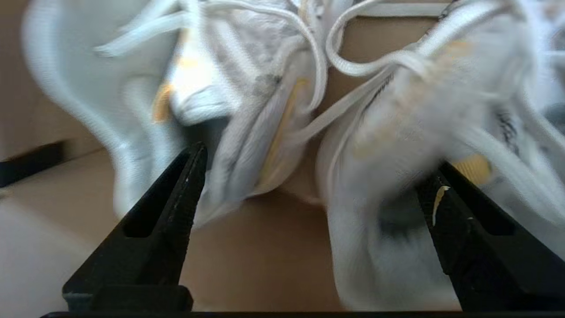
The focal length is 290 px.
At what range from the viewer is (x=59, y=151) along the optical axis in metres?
0.29

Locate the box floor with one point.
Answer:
(264, 256)
